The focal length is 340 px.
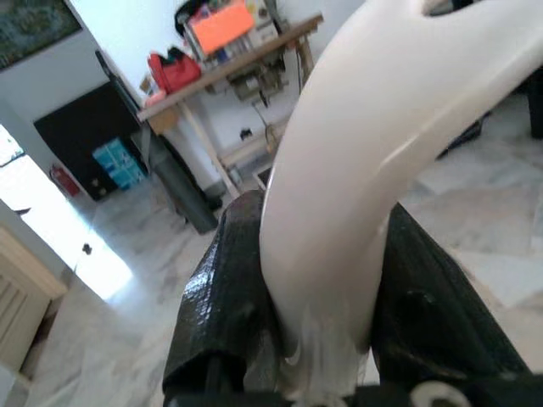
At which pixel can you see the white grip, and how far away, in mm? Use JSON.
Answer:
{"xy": [382, 127], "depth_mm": 66}

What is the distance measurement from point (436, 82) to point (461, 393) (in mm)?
56

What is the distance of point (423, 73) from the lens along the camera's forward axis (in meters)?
0.06

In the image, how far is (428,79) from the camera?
0.202 ft

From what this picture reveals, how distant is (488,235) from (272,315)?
1.13 meters

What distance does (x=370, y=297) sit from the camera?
6.6cm

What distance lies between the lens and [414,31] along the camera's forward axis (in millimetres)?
63

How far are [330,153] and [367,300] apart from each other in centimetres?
3.0

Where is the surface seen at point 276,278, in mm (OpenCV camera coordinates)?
(1, 15, 63)

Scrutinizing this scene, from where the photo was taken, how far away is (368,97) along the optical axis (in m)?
0.07

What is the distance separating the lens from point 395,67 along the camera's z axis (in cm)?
6.5

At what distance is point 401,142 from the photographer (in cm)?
6.5

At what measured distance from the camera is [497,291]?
867 mm

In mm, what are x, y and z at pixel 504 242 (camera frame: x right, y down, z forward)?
(655, 123, 960)

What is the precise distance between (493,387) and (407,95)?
5.5 centimetres
